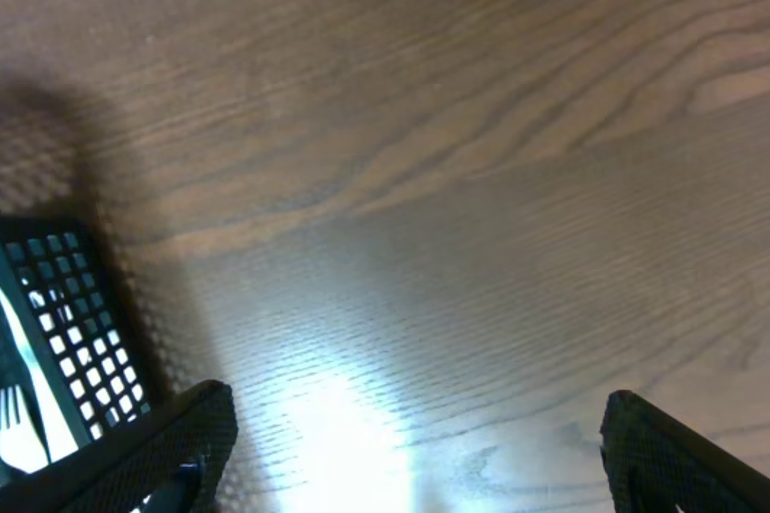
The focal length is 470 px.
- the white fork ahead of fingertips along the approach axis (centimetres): 14
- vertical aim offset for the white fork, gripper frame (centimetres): 16 down
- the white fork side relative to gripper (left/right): left
